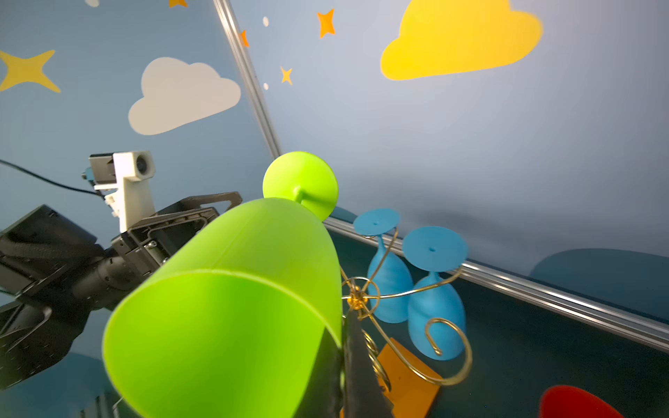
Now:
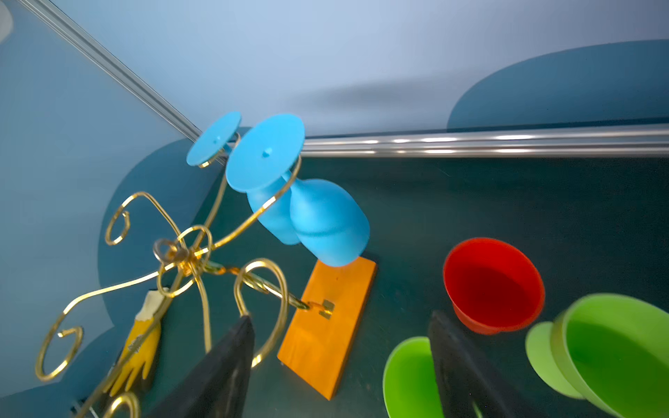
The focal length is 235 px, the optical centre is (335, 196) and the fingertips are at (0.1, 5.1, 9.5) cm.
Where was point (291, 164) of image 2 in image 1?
[456, 266]
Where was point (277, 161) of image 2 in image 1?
[442, 259]
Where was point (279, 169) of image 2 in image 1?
[444, 266]
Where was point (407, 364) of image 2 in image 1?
out of view
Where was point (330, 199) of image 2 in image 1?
[451, 301]
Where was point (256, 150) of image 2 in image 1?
[423, 245]
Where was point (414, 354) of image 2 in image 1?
out of view
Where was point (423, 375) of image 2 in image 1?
out of view
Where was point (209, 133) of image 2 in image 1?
[371, 216]
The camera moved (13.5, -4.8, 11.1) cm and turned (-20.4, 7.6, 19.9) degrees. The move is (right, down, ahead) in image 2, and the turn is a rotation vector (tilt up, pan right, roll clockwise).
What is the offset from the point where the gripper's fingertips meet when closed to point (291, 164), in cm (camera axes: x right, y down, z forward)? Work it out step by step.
In image 1: (456, 266)
Lens distortion: small
Without the rotation = (456, 266) rotated by (20.4, -7.6, -19.9) degrees = (419, 144)
Disparity in x = 419 − 291 = 128 px
Pixels from centre = 419 − 335 = 84 px
Depth = (focal length × move right − pixels from centre × move ahead) / disparity = (235 × 13.5 − 84 × 11.1) / 128 = (3172.5 − 932.4) / 128 = 2240.1 / 128 = 17.5 cm
Right of the camera ≈ -3.3 cm
Down from the camera ≈ -2.2 cm
Offset = (right, down, depth) − fingertips = (-3.3, -2.2, 17.5) − (0.1, 5.1, 9.5) = (-3.4, -7.3, 8.0) cm
Between the fingers? no
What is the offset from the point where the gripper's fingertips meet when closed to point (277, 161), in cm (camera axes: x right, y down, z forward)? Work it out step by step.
In image 1: (442, 259)
Lens distortion: small
Without the rotation = (442, 259) rotated by (20.4, -7.6, -19.9) degrees = (406, 142)
Disparity in x = 406 − 277 = 129 px
Pixels from centre = 406 − 335 = 71 px
Depth = (focal length × move right − pixels from centre × move ahead) / disparity = (235 × 13.5 − 71 × 11.1) / 129 = (3172.5 − 788.1) / 129 = 2384.4 / 129 = 18.5 cm
Right of the camera = (x − centre x) × depth / focal length = (277 − 335) × 18.5 / 235 = -4.6 cm
Down from the camera = (y − centre y) × depth / focal length = (161 − 196) × 18.5 / 235 = -2.8 cm
Offset = (right, down, depth) − fingertips = (-4.6, -2.8, 18.5) − (0.1, 5.1, 9.5) = (-4.7, -7.9, 9.0) cm
Between the fingers? no
